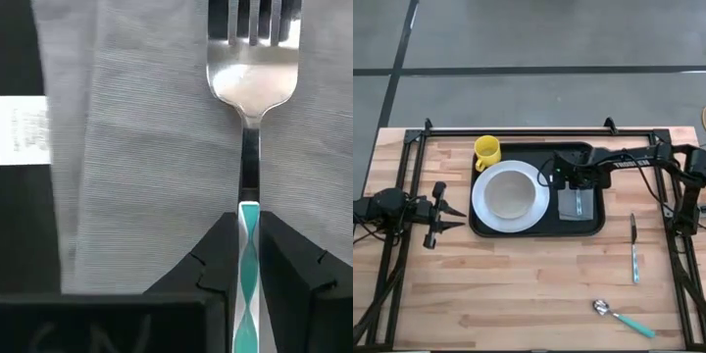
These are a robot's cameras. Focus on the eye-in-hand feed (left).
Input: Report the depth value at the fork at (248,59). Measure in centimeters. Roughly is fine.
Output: 9 centimeters
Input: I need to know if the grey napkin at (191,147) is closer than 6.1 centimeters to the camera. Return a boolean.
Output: False
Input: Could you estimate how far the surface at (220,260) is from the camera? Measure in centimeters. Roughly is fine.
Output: 7 centimeters
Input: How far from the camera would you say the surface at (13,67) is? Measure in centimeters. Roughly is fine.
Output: 13 centimeters
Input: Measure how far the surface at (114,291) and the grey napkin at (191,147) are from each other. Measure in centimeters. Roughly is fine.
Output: 6 centimeters
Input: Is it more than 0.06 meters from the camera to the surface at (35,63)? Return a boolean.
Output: True
